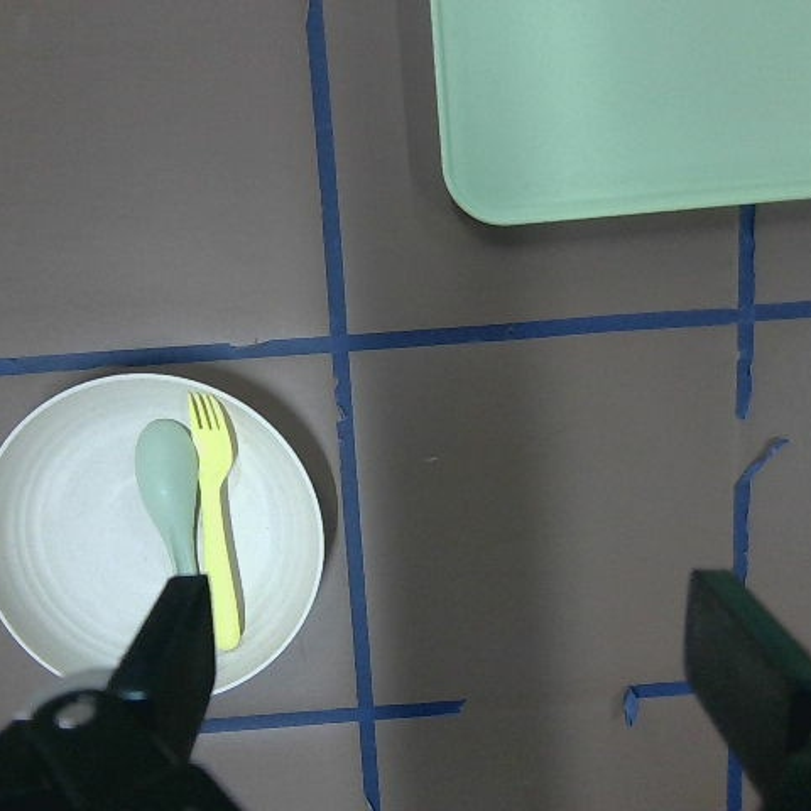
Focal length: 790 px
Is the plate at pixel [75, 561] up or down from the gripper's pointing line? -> Down.
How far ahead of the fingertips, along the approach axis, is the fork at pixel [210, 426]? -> ~292 mm.
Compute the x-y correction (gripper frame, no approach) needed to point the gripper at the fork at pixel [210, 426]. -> Left 122 mm, then down 36 mm.
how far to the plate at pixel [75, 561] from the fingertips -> ~382 mm.
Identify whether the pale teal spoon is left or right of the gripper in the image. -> Left.
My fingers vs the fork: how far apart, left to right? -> Left 122 mm.
